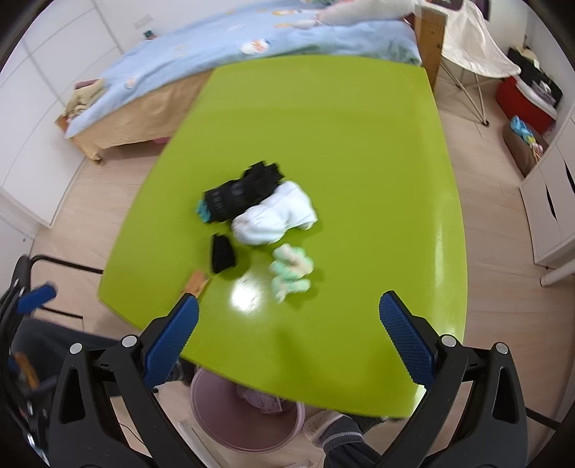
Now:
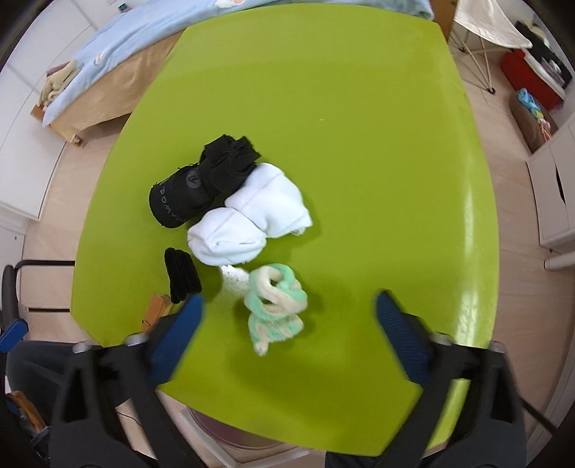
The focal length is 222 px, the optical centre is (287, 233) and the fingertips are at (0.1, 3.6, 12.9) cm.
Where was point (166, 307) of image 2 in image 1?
[205, 280]
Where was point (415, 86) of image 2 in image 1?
[400, 128]
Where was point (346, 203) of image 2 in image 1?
[341, 210]
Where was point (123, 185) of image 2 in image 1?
[168, 193]
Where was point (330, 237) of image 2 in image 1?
[329, 231]
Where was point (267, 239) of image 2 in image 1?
[287, 228]
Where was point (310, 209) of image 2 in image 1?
[316, 211]
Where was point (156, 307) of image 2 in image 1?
[196, 280]
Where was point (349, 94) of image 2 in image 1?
[347, 135]
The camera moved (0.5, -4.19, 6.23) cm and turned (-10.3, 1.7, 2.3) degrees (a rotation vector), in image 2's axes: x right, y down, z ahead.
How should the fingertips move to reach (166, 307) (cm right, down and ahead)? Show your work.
Match in image 1: (205, 280)
Lens distortion: too large to triangulate
Depth ≈ 13.9 cm
Right of the camera ≈ -8.9 cm
Down from the camera ≈ 5.5 cm
From the fingertips = (right, down, depth) - fingertips = (-8.9, 5.5, 13.9) - (0.1, 3.6, 12.9) = (-9.0, 1.9, 1.0) cm
Is that point where the fingertips would close? no
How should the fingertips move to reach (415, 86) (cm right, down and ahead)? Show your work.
Match in image 1: (400, 128)
Lens distortion: too large to triangulate
Depth ≈ 16.0 cm
Right of the camera ≈ 13.1 cm
Down from the camera ≈ -14.9 cm
From the fingertips = (right, down, depth) - fingertips = (13.1, -14.9, 16.0) - (0.1, 3.6, 12.9) = (13.0, -18.5, 3.1) cm
Is that point where the fingertips would close? no
